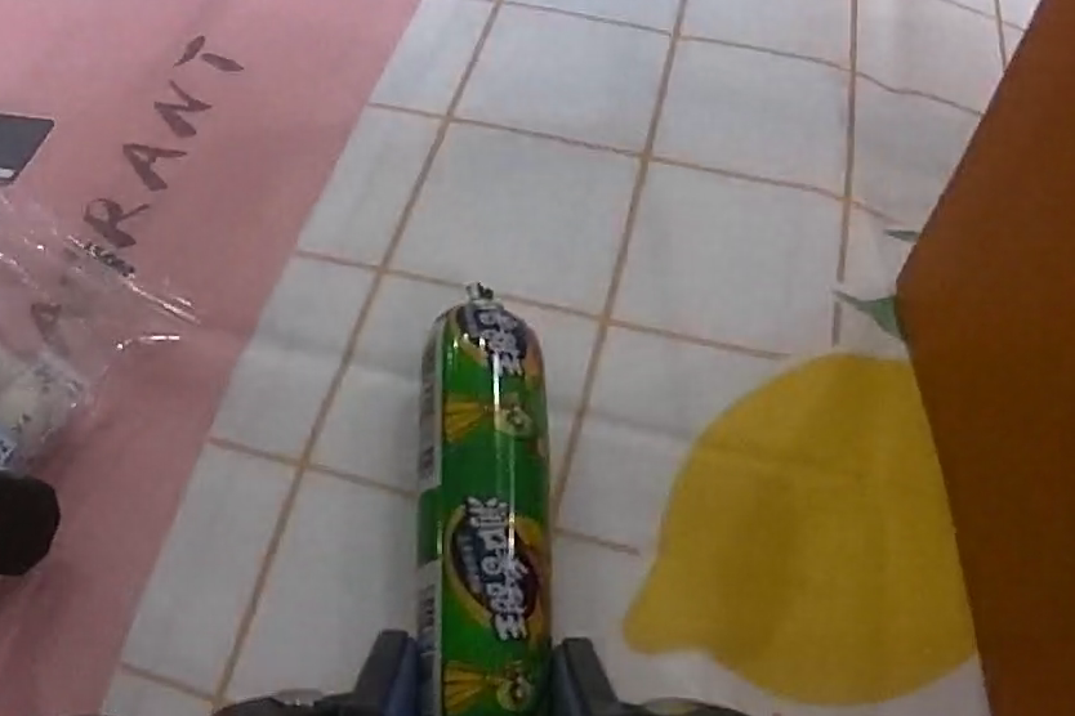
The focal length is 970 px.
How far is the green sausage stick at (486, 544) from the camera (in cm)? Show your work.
Actual span: about 2.0 cm
Endpoints: (416, 545), (550, 544)
Span in pixels = sqrt((550 - 416)^2 + (545 - 544)^2) = 134 px
Distance = focal length * actual span / span in pixels = 970 * 2.0 / 134 = 14.5 cm
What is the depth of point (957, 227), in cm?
17.1
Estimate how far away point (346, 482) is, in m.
0.187
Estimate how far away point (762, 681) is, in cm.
16.9
